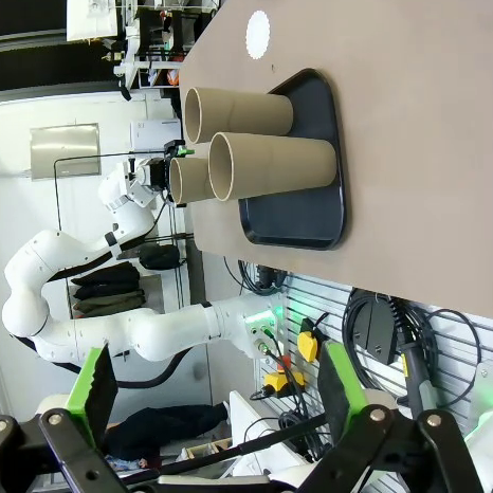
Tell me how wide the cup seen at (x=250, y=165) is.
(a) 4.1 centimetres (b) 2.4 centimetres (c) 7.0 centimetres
(c) 7.0 centimetres
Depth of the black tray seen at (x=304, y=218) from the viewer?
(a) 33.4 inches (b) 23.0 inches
(b) 23.0 inches
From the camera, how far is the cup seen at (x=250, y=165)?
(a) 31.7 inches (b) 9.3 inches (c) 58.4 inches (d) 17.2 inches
(d) 17.2 inches
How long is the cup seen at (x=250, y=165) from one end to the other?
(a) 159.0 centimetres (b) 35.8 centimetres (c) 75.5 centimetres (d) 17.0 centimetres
(d) 17.0 centimetres
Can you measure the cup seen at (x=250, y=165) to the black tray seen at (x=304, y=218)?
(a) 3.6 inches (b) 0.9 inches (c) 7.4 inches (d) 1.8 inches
(c) 7.4 inches
